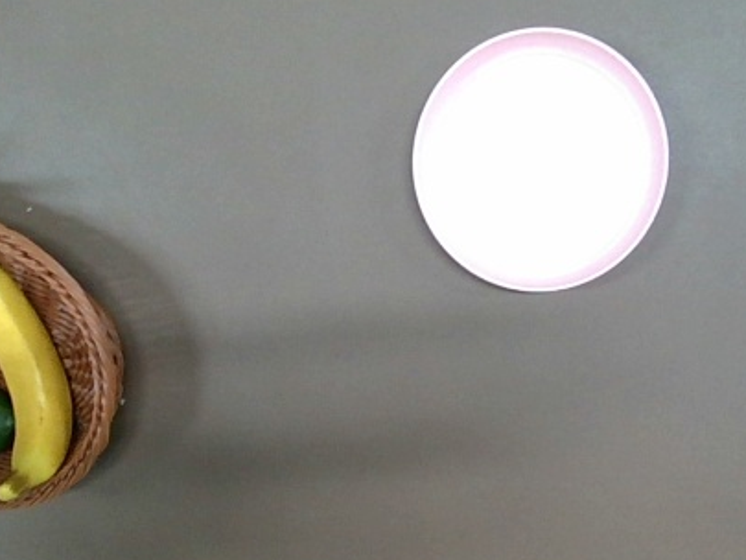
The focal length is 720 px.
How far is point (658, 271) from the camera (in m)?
0.586
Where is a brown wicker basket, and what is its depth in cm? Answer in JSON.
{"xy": [81, 330], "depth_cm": 55.3}
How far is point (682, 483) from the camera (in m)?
0.629
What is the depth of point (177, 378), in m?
0.633
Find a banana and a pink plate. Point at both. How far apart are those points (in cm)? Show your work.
Banana: pixel (17, 336), depth ≈ 57.3 cm
Pink plate: pixel (540, 155), depth ≈ 56.2 cm
Gap across the image ≈ 44.6 cm
Depth gap = 57.3 - 56.2 = 1.1 cm
Distance = √(gap across the image² + depth gap²) = √(44.6² + 1.1²) = 44.6 cm
